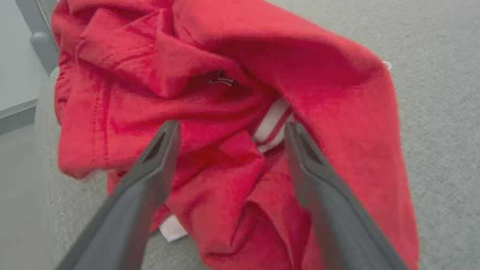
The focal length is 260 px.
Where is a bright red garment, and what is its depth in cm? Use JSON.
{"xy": [187, 52], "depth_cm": 11.1}
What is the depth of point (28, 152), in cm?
61.6
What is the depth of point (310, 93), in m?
0.110
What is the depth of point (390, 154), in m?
0.095
